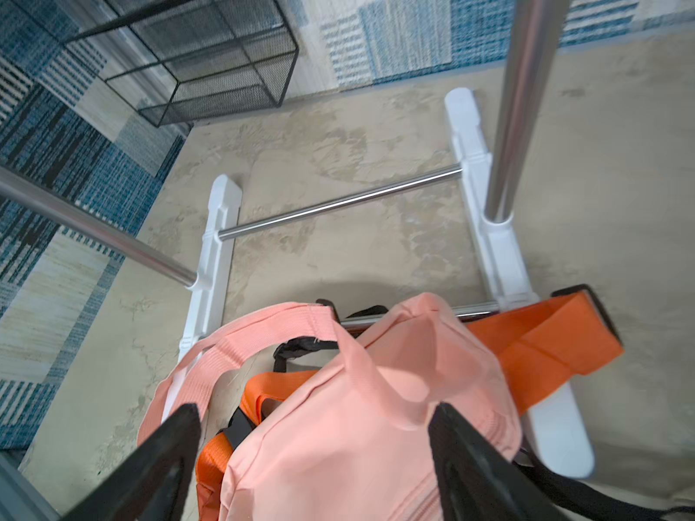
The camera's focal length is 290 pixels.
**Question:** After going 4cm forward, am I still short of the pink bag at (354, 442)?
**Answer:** yep

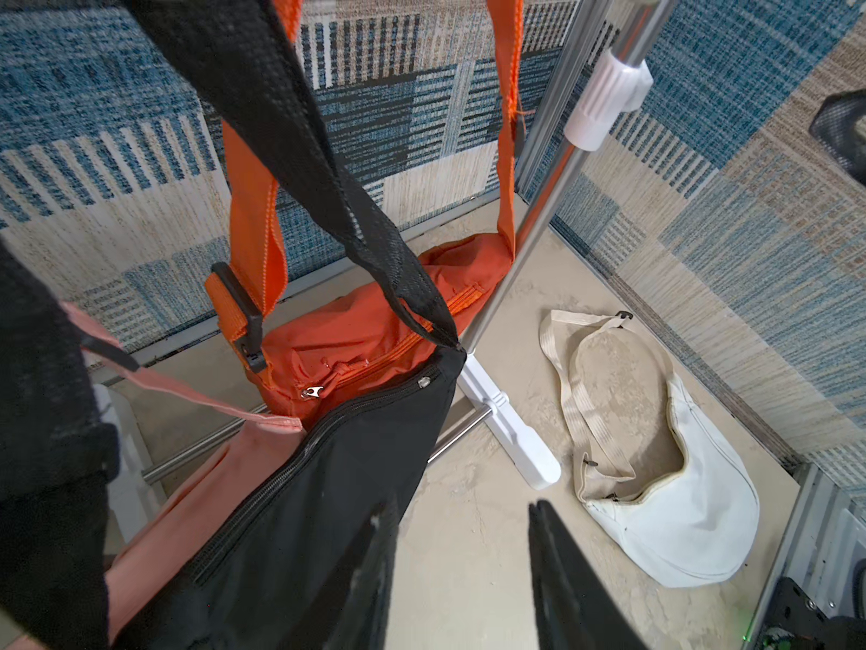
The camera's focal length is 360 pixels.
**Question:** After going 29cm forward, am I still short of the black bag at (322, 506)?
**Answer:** nope

